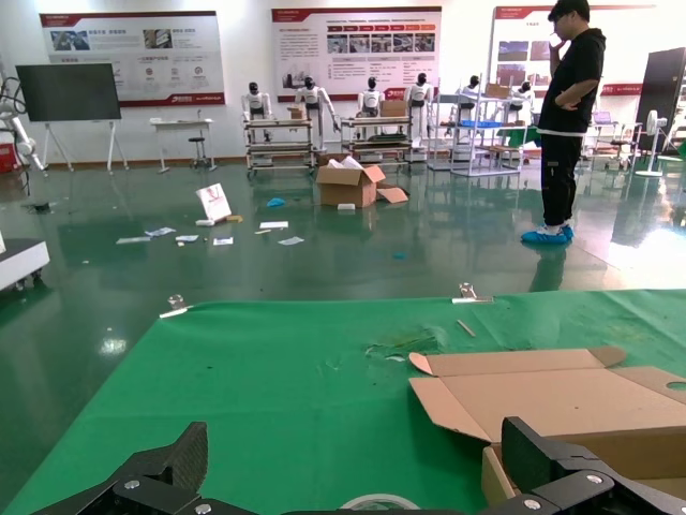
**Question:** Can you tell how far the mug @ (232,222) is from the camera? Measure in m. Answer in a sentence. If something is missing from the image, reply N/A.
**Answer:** N/A

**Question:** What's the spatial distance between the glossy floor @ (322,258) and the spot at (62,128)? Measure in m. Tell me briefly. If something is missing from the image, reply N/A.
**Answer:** approx 4.67 meters

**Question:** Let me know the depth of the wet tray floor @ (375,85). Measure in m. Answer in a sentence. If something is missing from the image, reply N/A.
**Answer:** N/A

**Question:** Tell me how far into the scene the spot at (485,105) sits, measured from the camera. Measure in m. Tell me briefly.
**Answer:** 5.05 meters.

